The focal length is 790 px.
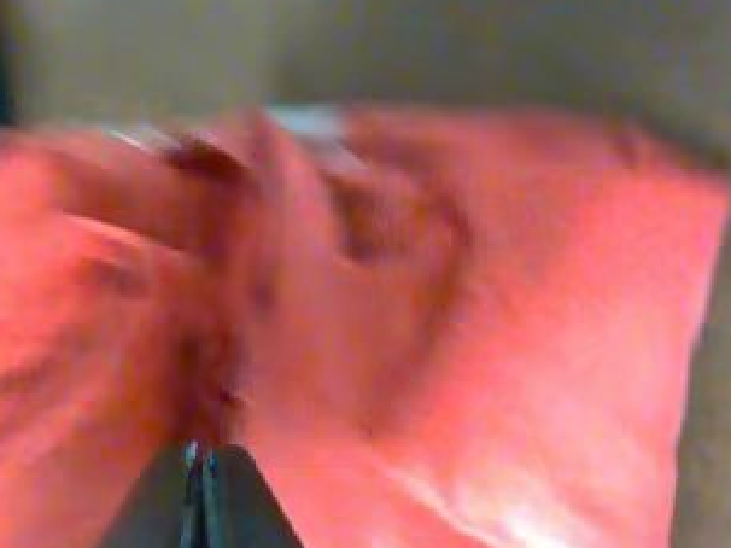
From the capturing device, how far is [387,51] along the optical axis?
0.779 feet

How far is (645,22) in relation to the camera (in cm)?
18.3

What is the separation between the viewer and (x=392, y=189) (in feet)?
0.709

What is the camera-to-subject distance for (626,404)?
0.192 m

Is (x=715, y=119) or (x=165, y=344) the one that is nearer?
(x=715, y=119)

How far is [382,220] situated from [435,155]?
0.022m

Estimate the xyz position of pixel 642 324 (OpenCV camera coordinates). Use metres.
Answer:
(0.059, 0.011, 0.187)

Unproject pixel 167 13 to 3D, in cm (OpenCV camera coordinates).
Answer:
(-8.4, -11.1, 32.6)

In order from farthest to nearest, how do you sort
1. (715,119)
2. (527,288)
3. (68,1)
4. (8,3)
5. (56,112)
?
(8,3)
(56,112)
(68,1)
(527,288)
(715,119)

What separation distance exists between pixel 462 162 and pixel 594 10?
0.045 meters

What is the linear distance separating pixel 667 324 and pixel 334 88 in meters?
0.125

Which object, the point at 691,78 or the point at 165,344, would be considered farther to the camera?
the point at 165,344

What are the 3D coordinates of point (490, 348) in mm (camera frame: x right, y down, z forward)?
(30, 19, 208)

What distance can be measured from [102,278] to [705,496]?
14.6cm

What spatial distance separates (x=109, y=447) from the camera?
0.646 ft

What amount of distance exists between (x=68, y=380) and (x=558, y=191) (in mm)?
126

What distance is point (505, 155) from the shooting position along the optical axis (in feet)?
0.661

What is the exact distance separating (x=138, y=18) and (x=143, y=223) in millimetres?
190

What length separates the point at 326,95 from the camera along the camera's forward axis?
26.0 cm

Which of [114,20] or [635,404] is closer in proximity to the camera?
[635,404]

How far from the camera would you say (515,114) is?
0.208 meters

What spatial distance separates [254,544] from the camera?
0.074m

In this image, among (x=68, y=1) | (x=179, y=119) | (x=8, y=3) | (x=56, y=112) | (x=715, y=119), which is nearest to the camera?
(x=715, y=119)
